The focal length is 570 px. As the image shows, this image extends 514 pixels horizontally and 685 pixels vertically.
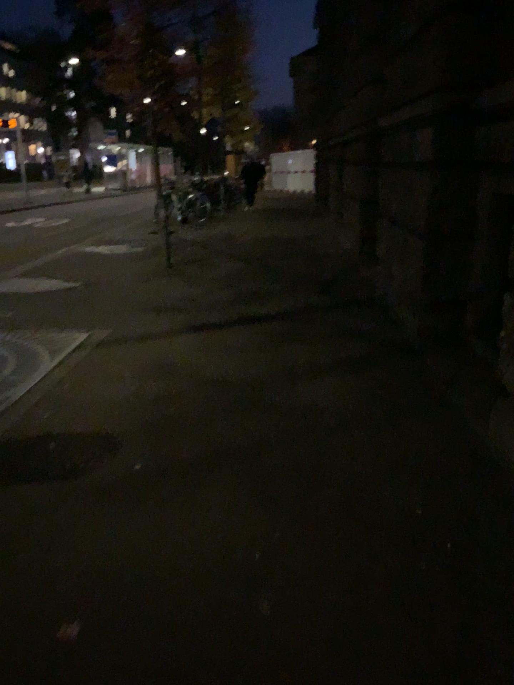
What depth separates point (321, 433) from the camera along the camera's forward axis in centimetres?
298

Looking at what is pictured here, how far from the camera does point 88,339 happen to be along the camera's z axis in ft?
15.6

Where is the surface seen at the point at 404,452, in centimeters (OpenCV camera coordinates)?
(72, 57, 277)

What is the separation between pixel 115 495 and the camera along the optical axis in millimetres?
2416

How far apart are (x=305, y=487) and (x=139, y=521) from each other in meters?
0.71

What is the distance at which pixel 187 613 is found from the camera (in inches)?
69.7

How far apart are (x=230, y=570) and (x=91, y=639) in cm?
50

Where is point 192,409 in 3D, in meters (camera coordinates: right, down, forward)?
(-0.36, 0.43, 3.29)

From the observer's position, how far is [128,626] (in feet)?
5.62

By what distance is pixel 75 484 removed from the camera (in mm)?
2508

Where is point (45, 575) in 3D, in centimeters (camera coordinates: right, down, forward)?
(-71, 81, 193)

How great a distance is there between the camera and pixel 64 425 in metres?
3.13

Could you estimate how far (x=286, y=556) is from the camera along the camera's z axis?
2029mm

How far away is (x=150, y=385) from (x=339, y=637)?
2.27m

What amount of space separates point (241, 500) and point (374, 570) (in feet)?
2.11

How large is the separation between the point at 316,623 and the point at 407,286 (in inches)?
126

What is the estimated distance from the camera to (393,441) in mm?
2879
